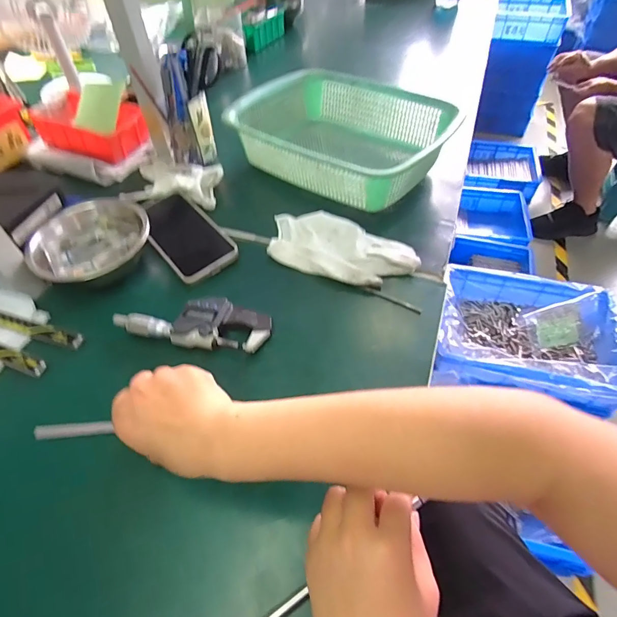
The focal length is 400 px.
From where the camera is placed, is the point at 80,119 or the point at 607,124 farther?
the point at 607,124

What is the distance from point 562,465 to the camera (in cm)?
18.7

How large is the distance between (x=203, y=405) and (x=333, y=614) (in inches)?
5.86

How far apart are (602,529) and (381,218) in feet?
1.399

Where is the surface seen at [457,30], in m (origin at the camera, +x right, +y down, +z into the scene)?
(0.383, -0.715, 1.024)

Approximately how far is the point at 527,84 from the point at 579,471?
1.906 metres

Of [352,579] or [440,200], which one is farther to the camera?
[440,200]

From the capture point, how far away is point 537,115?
1.782 m

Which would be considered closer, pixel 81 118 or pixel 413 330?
pixel 413 330

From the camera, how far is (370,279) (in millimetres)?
429

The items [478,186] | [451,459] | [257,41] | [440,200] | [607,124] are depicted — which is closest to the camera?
[451,459]

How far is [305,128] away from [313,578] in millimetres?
613

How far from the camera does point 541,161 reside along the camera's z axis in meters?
1.548

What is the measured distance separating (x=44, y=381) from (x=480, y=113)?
6.884ft

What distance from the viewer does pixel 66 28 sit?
2.230 feet

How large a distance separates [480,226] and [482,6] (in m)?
0.753

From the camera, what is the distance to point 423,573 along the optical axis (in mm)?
257

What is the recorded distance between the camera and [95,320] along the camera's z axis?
0.423 metres

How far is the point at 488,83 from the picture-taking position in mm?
1754

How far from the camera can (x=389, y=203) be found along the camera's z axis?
0.495 metres

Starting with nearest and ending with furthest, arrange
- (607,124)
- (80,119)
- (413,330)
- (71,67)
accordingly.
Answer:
1. (413,330)
2. (80,119)
3. (71,67)
4. (607,124)

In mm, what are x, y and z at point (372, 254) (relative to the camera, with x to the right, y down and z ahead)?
(72, -60, 448)

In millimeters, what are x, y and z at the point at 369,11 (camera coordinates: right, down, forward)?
(191, -930, 1248)
